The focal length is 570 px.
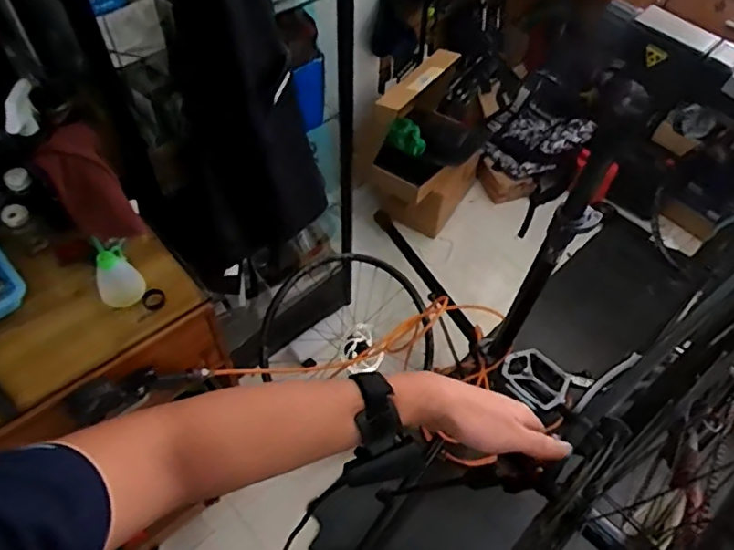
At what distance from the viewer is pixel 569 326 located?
7.216ft

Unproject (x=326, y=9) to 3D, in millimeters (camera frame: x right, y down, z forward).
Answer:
(-81, -530, 1130)

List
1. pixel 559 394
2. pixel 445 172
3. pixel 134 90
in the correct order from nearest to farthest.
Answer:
1. pixel 559 394
2. pixel 134 90
3. pixel 445 172

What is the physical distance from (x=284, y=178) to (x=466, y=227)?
128.8 centimetres

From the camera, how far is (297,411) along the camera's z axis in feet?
1.468

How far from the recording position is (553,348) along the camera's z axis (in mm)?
2195

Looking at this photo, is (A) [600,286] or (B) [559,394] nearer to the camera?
(B) [559,394]

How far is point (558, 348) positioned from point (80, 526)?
208.4 centimetres

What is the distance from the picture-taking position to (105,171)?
0.827m

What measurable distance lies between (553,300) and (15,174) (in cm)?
183.4

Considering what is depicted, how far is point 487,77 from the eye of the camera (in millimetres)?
2247

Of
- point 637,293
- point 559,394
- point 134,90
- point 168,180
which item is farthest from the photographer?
point 637,293

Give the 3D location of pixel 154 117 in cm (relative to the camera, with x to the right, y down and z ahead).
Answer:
(-37.7, -28.0, 100.6)

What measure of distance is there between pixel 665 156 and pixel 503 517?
57.61 inches

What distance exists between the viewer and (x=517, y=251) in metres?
2.300

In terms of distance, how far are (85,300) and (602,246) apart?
187.0cm

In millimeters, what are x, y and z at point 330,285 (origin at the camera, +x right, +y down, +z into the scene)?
(-112, 34, 1755)

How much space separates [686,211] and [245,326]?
5.549 feet

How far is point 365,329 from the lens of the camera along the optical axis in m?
1.583

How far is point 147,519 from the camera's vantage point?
1.282 ft

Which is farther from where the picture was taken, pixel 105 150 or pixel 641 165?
pixel 641 165

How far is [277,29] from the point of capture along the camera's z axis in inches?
42.94
